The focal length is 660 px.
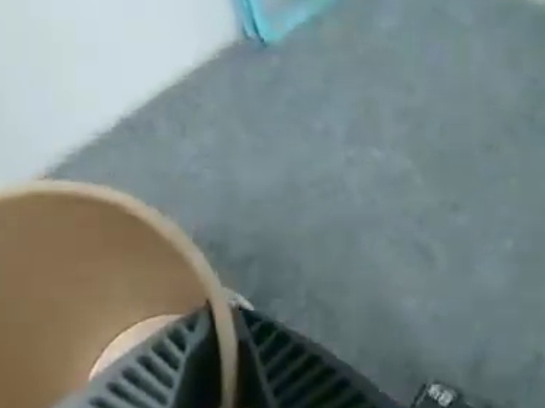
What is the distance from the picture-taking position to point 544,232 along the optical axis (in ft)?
1.416

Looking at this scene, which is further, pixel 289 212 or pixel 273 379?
pixel 289 212

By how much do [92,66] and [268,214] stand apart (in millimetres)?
176

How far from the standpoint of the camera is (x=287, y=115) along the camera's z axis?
51.6 cm

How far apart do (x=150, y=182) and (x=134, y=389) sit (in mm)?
402

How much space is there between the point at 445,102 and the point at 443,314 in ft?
0.581

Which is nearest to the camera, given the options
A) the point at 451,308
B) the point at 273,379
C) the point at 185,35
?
the point at 273,379

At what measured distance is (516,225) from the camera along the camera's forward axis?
0.437 meters

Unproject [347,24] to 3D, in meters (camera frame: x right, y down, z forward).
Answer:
(0.065, -0.155, 0.567)

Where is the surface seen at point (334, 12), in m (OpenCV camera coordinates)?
(0.054, -0.168, 0.577)

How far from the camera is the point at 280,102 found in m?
0.524

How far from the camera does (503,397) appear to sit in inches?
14.80

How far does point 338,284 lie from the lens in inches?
16.88

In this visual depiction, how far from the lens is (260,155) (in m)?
0.496

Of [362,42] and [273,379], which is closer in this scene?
[273,379]

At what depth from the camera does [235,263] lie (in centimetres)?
44.6

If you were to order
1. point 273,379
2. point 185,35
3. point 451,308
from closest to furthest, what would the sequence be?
1. point 273,379
2. point 451,308
3. point 185,35

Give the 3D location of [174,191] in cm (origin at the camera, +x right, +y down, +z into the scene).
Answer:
(-7.2, -0.9, 48.5)

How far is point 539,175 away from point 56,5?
0.352 meters

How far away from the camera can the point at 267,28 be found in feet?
1.857

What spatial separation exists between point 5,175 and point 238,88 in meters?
0.191

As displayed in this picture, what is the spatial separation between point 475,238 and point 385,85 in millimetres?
153
